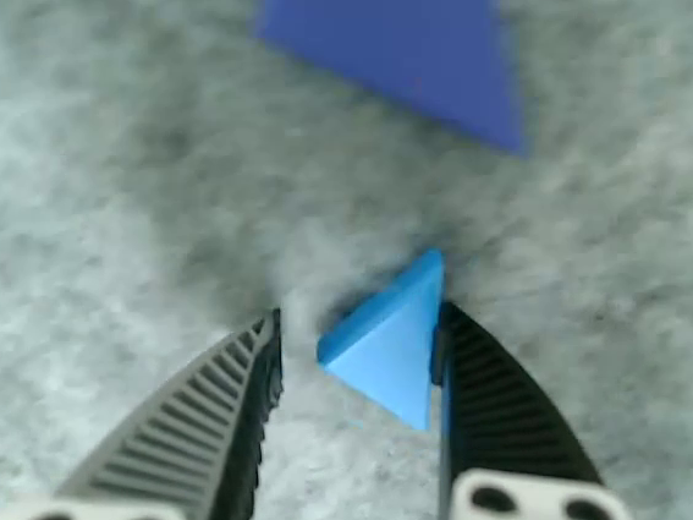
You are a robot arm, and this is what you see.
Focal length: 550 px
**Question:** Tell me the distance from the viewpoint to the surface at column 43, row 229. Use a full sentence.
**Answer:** The surface at column 43, row 229 sits 100 mm from the camera.

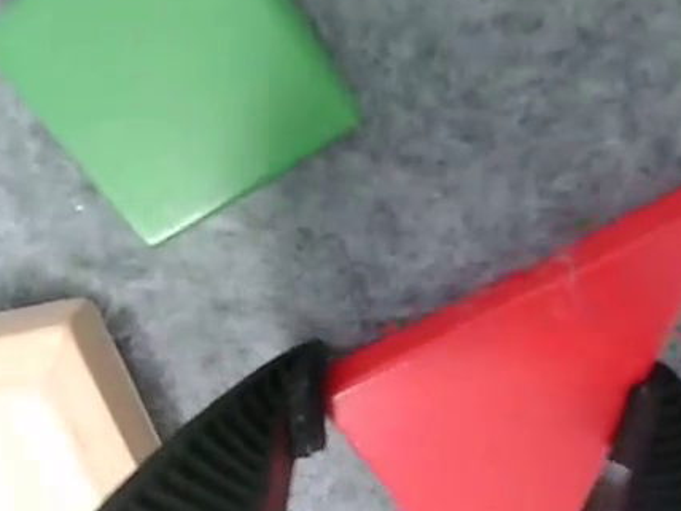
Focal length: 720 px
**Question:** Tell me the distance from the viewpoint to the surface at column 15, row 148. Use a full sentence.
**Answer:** The surface at column 15, row 148 sits 112 mm from the camera.

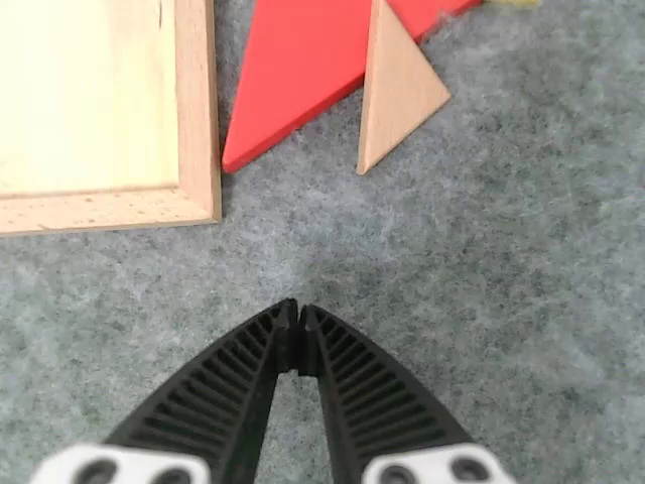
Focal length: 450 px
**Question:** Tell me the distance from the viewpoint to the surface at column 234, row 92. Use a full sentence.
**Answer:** The surface at column 234, row 92 sits 144 mm from the camera.

